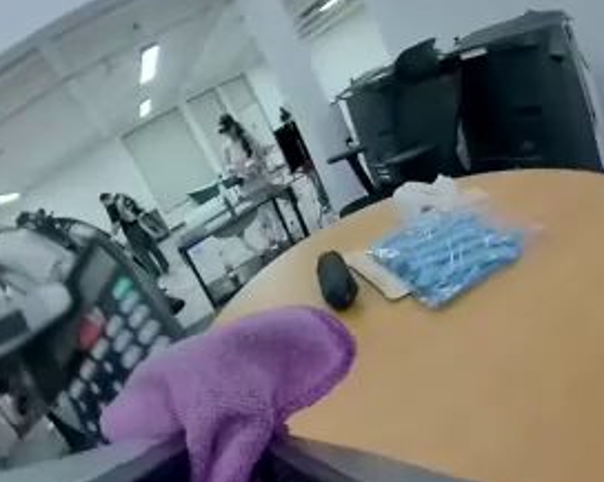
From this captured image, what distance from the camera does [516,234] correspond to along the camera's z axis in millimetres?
558

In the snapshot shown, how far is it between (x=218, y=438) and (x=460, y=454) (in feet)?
1.107

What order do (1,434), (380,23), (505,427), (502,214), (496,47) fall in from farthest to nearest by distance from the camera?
(380,23) > (496,47) > (502,214) > (505,427) > (1,434)

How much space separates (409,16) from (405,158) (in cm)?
170.6

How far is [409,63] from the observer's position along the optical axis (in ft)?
5.327

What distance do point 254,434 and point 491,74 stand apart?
1.730m

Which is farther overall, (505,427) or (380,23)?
(380,23)

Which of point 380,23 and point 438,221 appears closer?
point 438,221

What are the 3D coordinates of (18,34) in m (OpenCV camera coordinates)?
(-1.740, -1.417, 1.526)

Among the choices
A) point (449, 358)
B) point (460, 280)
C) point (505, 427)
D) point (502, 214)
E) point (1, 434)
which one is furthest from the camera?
point (502, 214)

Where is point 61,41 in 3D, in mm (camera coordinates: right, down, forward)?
(-1922, -1759, 2163)

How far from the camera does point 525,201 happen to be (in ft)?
2.247

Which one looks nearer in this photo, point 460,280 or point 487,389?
point 487,389

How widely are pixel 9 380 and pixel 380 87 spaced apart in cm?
209.4

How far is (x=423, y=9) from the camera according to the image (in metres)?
2.166

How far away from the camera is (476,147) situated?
1.661 m

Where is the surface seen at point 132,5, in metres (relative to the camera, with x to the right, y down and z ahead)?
(-1.383, -2.126, 2.407)

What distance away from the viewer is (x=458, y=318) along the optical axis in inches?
19.06

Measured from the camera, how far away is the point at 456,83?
1.458 meters

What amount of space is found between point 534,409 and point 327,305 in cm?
39.4

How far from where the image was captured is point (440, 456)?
12.37 inches

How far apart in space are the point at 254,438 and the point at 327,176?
8.770ft

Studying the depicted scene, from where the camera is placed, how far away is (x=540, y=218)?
607 millimetres
